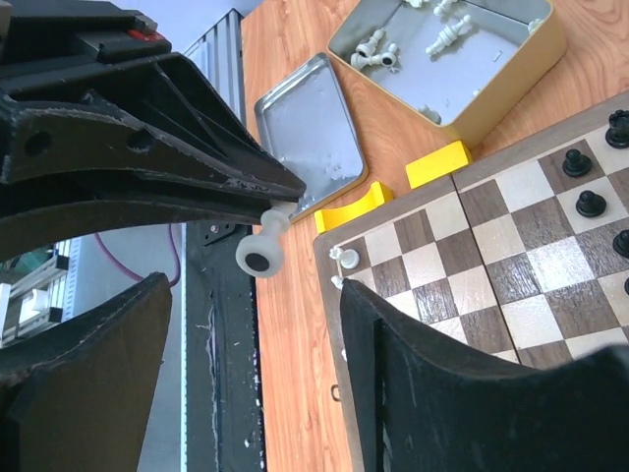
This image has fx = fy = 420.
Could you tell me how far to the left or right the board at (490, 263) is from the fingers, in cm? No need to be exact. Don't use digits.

right by sixteen centimetres

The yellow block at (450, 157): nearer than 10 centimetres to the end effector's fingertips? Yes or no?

no

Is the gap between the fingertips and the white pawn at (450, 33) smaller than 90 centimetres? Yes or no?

yes

